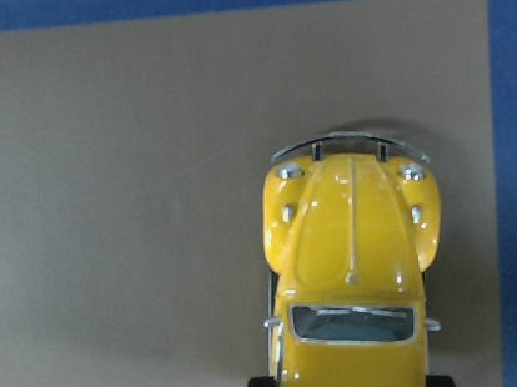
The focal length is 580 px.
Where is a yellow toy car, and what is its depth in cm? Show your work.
Pixel: (352, 205)
Edge pixels: (269, 318), (425, 318)
Span in the image = 425 − 269 = 156 px
Physical span ≈ 3.9 cm
Distance from the camera = focal length × physical span / span in the image = 580 × 3.9 / 156 = 14.5 cm
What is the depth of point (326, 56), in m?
0.171
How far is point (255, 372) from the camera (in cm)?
18.4
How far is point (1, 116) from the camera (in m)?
0.173
